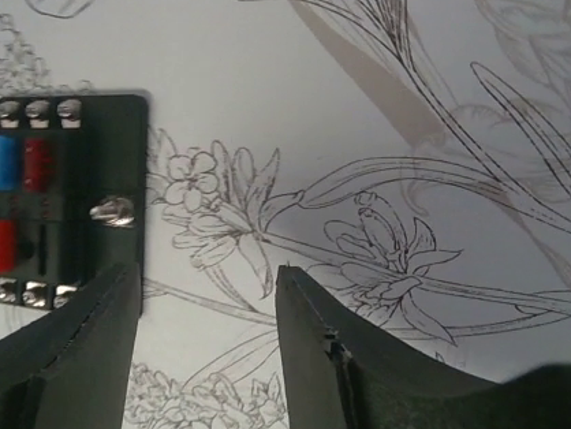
gripper advance needed to reach the blue fuse (cm) = 5.5
fingertip-to-blue fuse lateral offset (cm) = 7.0 left
